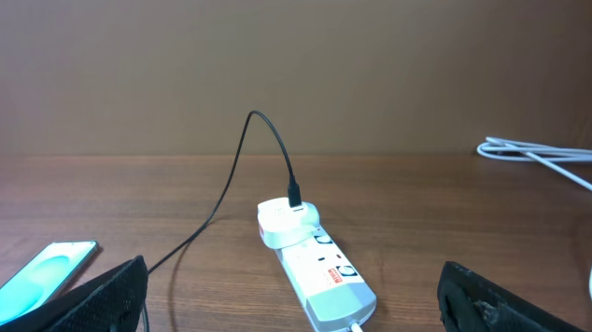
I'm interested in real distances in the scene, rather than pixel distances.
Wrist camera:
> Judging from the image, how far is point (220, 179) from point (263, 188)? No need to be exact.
9 cm
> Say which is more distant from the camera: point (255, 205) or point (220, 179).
point (220, 179)
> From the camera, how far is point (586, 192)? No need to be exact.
48 cm
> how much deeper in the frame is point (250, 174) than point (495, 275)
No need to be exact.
24 cm
